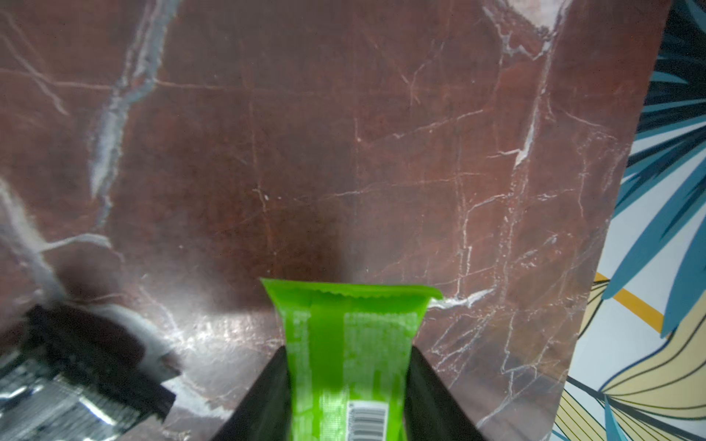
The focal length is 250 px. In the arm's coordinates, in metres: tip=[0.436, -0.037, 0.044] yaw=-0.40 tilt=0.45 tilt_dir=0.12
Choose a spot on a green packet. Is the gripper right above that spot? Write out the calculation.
Green packet: pixel (351, 326)
Spot straight below the gripper: (348, 358)
Gap right in the picture ~ -0.005 m
Gap up in the picture ~ 0.024 m
Picture right, in the arm's axes = (cos(yaw), sin(yaw)) = (cos(-0.40), sin(-0.40)) = (0.921, -0.389)
Picture up, in the arm's axes = (-sin(yaw), cos(yaw)) = (0.389, 0.921)
Move = gap right * picture right + gap up * picture up = -0.005 * (0.921, -0.389) + 0.024 * (0.389, 0.921) = (0.005, 0.024) m
Goal = tip + move = (0.436, -0.037) + (0.005, 0.024) = (0.441, -0.013) m
Distance to move = sqrt(0.005**2 + 0.024**2) = 0.025 m
Lined up (within 0.02 m)? 0.025 >= 0.02, so no
